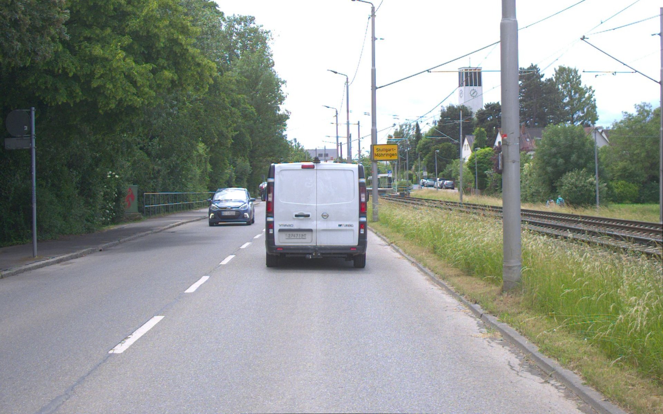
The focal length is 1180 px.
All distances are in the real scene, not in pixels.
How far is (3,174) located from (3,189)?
1.11m

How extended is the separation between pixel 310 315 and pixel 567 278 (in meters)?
3.11

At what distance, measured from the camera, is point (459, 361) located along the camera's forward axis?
10.8m

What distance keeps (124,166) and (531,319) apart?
40.9 metres

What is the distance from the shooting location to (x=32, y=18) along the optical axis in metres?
22.6

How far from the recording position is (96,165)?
1623 inches

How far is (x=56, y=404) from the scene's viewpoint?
827 centimetres

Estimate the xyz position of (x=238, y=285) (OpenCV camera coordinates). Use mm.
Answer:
(-1391, 1255, 18016)

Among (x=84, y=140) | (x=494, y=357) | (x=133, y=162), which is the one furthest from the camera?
(x=133, y=162)

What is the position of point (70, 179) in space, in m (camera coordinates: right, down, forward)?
(-8.21, -0.73, 37.54)

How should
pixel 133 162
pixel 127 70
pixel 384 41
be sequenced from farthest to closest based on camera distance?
pixel 133 162
pixel 384 41
pixel 127 70

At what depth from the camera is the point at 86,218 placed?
127ft

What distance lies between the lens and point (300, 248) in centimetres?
2046

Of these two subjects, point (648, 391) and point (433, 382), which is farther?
point (433, 382)

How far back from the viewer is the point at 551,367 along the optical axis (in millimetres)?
10091

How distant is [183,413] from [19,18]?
1541cm

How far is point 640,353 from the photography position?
9342mm

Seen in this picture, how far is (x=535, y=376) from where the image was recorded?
9997mm

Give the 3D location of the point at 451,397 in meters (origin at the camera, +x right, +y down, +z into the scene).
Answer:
(0.91, 1.43, 8.74)

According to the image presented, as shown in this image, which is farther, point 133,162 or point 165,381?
point 133,162

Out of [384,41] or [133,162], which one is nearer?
[384,41]

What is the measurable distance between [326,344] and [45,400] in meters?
3.66

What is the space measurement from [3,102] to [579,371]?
74.5 ft
